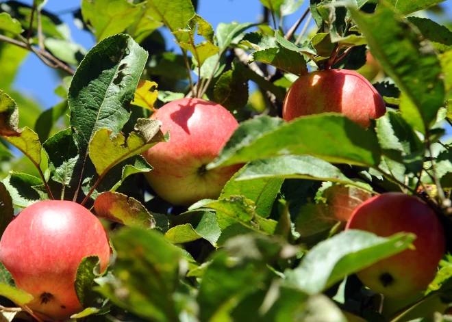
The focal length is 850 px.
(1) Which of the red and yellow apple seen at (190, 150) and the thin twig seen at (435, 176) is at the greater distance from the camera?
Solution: the red and yellow apple
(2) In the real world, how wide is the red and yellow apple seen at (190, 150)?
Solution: 72 millimeters
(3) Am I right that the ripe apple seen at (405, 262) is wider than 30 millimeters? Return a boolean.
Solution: true
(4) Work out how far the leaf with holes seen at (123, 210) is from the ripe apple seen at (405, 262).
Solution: 202 millimeters
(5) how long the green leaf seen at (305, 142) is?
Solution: 85 millimeters
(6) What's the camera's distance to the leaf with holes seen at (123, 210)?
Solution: 593 millimeters
